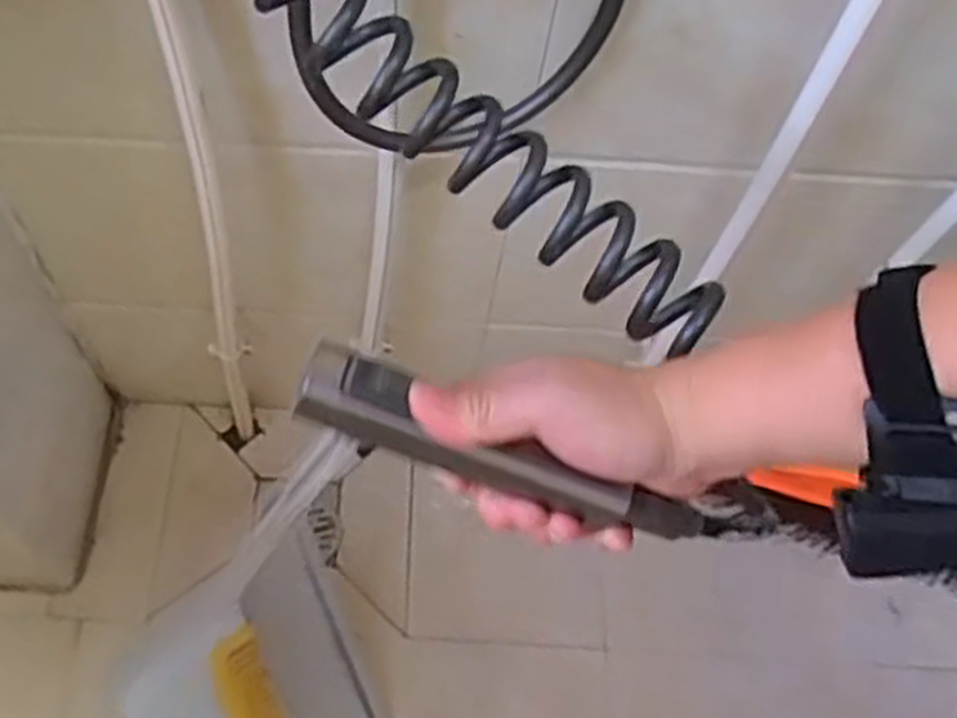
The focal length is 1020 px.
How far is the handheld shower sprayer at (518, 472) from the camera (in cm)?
41.4
